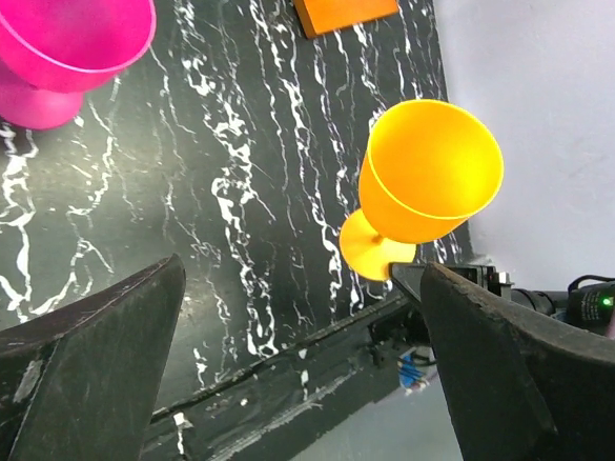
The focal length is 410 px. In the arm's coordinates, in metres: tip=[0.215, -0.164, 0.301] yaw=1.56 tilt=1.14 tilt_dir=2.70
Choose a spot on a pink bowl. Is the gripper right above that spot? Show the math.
Pink bowl: pixel (70, 19)
Spot straight below the gripper: (83, 255)
Error right in the image ≈ -0.041 m
Error up in the image ≈ 0.164 m
Image right, in the arm's axes = (cos(yaw), sin(yaw)) = (cos(1.56), sin(1.56)) = (0.011, 1.000)
Image up, in the arm's axes = (-sin(yaw), cos(yaw)) = (-1.000, 0.011)
Move = error right × image right + error up × image up = -0.041 × (0.011, 1.000) + 0.164 × (-1.000, 0.011) = (-0.164, -0.039) m
New position = tip + move = (0.215, -0.164) + (-0.164, -0.039) = (0.051, -0.203) m
Length of the move = √((-0.164)² + (-0.039)²) = 0.169 m
Lined up (within 0.02 m)? 0.169 ≥ 0.02, so no
